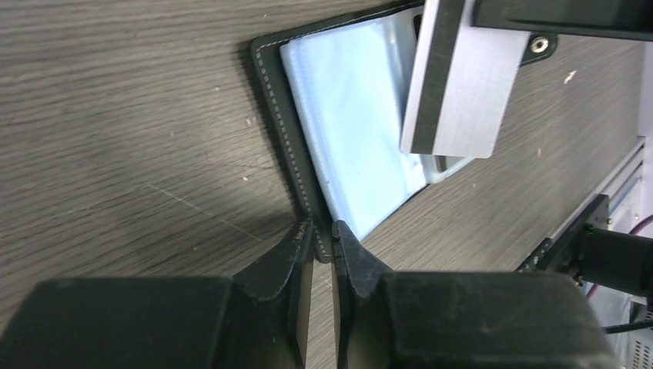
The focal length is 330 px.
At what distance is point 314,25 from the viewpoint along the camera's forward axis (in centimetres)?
14.2

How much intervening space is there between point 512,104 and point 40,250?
0.965 ft

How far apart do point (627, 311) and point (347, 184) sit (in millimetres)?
763

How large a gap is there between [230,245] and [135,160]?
47 mm

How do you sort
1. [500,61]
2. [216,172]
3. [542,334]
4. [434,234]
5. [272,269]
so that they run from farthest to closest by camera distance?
[434,234], [500,61], [216,172], [272,269], [542,334]

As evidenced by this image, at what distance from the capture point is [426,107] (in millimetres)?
172

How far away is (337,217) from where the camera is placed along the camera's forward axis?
153 mm

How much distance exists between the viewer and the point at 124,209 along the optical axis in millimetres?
110

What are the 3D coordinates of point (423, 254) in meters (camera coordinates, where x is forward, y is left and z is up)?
(0.214, -0.063, -0.043)

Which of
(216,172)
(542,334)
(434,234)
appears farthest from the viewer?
(434,234)

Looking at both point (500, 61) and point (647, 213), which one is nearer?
point (500, 61)

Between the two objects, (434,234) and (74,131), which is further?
(434,234)

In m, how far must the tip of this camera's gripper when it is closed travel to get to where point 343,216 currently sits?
0.01

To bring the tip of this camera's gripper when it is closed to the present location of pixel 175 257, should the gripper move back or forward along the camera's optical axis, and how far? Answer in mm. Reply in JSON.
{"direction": "back", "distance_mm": 28}

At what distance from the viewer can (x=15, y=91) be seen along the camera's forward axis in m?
0.09

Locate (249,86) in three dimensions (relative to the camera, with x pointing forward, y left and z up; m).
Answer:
(0.130, 0.030, 0.039)

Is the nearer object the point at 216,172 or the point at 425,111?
the point at 216,172

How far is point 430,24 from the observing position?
15.9cm

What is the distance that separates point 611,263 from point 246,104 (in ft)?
1.33

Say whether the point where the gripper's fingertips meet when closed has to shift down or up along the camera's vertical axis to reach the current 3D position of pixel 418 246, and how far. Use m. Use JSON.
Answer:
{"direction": "down", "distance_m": 0.020}

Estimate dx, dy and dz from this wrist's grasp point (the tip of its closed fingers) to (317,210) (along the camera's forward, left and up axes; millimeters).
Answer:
(2, 2, 7)

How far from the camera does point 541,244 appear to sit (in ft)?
1.10

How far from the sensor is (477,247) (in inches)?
10.09

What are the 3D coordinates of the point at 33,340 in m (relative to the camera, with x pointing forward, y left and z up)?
(0.030, 0.027, -0.014)

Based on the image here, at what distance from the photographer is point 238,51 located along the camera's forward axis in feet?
0.41

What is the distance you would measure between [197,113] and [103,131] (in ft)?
0.10

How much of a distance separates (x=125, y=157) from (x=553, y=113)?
0.35 meters
